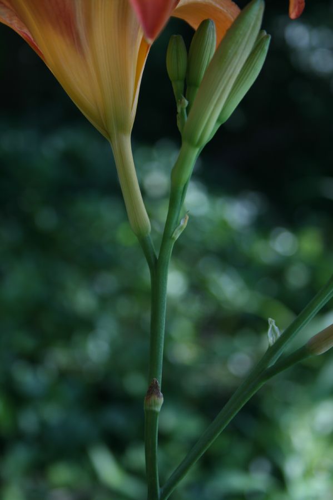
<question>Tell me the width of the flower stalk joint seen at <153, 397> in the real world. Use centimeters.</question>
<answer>0.5 centimetres.</answer>
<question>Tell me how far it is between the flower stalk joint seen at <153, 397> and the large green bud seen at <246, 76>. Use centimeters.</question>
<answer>10.9 centimetres.</answer>
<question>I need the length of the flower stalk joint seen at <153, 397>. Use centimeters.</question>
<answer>1.1 centimetres.</answer>
